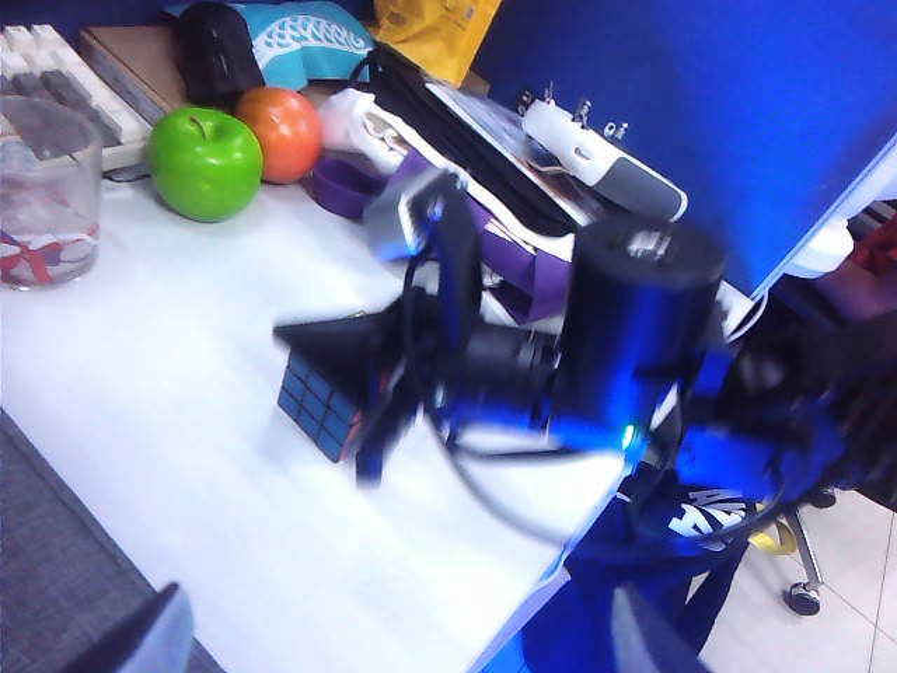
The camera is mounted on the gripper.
The green apple lies roughly 430 mm from the fingertips.
